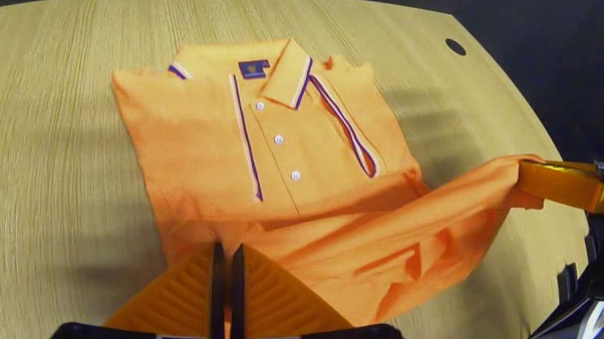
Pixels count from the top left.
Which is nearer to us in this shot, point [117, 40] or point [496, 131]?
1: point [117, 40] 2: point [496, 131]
1: point [117, 40]

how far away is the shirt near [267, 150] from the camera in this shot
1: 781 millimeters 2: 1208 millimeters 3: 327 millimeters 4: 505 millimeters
3: 327 millimeters

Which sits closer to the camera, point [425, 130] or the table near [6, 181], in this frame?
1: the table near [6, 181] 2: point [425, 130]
1: the table near [6, 181]

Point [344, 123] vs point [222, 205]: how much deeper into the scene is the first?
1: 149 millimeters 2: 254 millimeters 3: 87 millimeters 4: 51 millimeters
3: 87 millimeters

